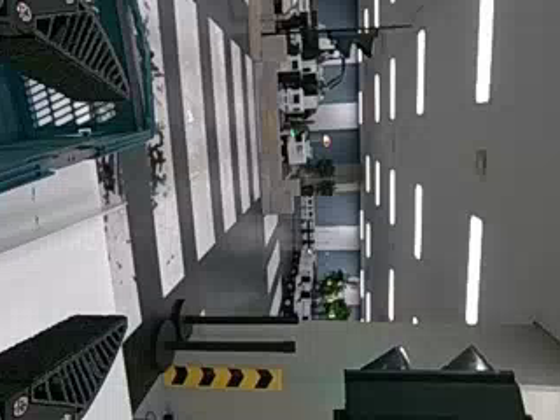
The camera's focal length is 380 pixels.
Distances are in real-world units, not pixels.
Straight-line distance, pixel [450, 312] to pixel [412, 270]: 1.98 m.
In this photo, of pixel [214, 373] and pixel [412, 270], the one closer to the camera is pixel [214, 373].
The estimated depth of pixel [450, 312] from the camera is 4.83 m.
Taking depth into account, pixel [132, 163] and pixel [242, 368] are 1.48 m apart.
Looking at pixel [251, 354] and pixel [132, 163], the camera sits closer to pixel [132, 163].
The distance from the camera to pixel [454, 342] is 2.72 m.
